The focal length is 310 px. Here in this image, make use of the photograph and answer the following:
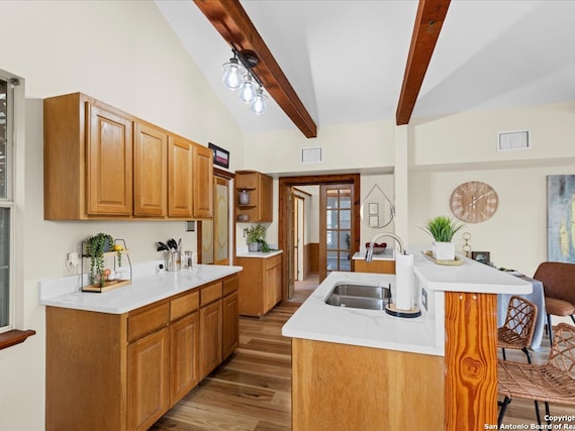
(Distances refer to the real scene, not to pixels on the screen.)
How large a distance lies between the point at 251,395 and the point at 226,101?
3401 mm

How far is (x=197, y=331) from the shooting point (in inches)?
94.8

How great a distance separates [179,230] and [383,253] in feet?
9.30

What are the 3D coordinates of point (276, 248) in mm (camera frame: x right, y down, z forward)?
(-187, 542, 4985)

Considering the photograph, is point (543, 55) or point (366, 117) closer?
point (543, 55)

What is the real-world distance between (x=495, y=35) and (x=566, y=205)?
2.53 meters

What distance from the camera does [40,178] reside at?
6.12ft

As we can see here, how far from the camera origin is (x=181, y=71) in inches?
124

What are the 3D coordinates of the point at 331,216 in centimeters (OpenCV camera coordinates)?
(91, 2, 634)

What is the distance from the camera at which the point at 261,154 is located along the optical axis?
15.2ft

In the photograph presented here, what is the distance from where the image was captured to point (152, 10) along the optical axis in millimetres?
2741

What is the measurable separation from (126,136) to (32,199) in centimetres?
69

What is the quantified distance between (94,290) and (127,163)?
35.4 inches

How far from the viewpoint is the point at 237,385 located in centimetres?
255

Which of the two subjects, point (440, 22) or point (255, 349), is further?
point (255, 349)

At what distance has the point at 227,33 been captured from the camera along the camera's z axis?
7.20ft

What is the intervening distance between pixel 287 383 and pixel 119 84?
9.25ft

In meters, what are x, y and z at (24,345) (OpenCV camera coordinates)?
(-1.53, 0.76, 1.74)

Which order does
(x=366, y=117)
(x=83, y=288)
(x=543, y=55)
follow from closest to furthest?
(x=83, y=288)
(x=543, y=55)
(x=366, y=117)

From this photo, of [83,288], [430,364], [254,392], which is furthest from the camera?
[254,392]

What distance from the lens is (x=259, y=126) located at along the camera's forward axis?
454cm

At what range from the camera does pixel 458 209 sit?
4.32 metres

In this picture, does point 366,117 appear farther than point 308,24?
Yes
